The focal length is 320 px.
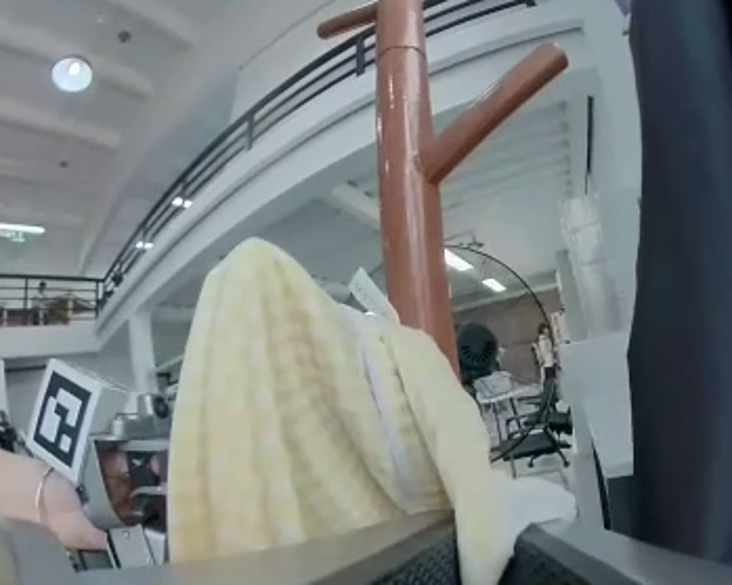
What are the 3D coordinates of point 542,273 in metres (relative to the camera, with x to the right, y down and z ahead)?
(2.532, -0.357, 4.176)

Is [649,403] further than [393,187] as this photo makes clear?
No

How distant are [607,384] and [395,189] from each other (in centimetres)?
130.6

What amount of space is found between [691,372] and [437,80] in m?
2.061

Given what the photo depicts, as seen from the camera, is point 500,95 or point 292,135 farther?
point 292,135

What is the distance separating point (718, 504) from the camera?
0.162ft

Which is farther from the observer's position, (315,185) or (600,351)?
(315,185)

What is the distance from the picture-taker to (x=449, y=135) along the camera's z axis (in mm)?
158

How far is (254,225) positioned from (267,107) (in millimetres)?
1236

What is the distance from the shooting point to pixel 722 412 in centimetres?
5.9

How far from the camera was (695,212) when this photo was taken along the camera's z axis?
8.5 cm

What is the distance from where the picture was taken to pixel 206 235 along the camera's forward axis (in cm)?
303.2

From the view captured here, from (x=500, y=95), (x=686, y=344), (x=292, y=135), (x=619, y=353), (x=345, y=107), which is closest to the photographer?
(x=686, y=344)

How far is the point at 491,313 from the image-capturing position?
4.146 metres

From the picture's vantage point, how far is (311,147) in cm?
223.5

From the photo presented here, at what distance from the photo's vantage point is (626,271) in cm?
108.0

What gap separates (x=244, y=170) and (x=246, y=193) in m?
0.178

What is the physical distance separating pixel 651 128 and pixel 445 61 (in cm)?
195.7

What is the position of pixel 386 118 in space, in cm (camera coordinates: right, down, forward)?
(0.7, -9.6, 17.3)

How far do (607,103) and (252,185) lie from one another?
2461mm

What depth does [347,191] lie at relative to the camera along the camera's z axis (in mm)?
2755

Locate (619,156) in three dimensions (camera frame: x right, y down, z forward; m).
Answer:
(1.188, -0.765, 1.216)

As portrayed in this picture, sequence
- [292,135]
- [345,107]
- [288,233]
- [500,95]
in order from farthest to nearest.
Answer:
[288,233]
[292,135]
[345,107]
[500,95]
